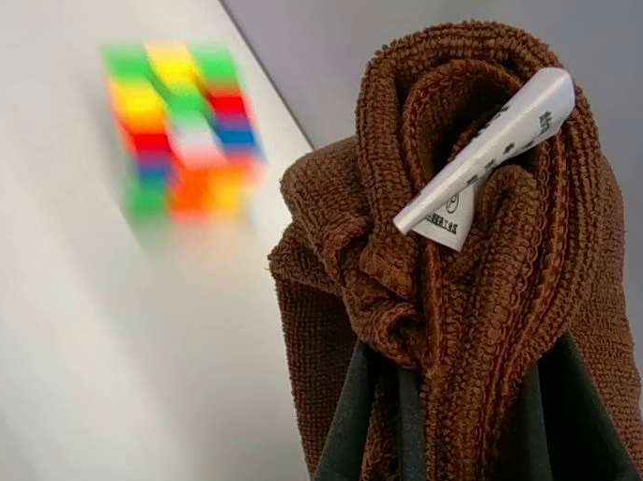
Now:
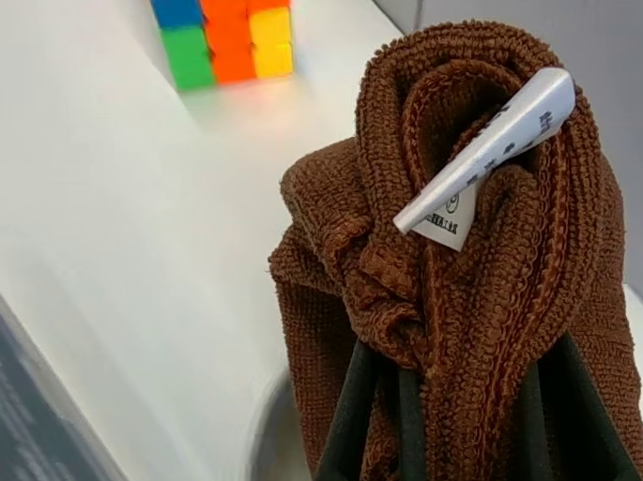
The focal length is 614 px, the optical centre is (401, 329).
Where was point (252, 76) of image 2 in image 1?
[204, 208]
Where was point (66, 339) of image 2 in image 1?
[1, 467]
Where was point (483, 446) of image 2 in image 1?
on the gripper
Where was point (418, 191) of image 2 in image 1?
on the gripper
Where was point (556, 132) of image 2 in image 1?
on the gripper
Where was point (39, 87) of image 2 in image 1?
out of view
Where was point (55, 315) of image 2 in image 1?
out of view
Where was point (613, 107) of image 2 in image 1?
hidden
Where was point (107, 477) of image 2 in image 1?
out of view
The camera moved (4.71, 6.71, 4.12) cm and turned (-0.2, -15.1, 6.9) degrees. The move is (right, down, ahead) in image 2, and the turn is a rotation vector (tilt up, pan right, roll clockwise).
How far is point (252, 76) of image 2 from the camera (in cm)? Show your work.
In image 1: (204, 208)
Lens distortion: small
Without the rotation = (204, 208) rotated by (0.2, 15.1, -6.9) degrees = (359, 226)
Shift in y = 226 - 76 = 150 px
Pixels from centre = 226 - 329 = -103 px
Depth = (focal length * move down - pixels from centre * move ahead) / shift = (614 * 6.71 - (-103) * 4.12) / 150 = (4119.94 - (-424.36)) / 150 = 4544.3 / 150 = 30.3 cm
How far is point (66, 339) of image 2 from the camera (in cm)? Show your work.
In image 1: (1, 467)
Lens distortion: small
Without the rotation = (1, 467) rotated by (0.2, 15.1, -6.9) degrees = (218, 481)
Shift in x = 218 - 66 = 152 px
Pixels from centre = 218 - 401 = -183 px
Depth = (focal length * move right - pixels from centre * move ahead) / shift = (614 * 4.71 - (-183) * 4.12) / 152 = (2891.94 - (-753.96)) / 152 = 3645.9 / 152 = 24.0 cm
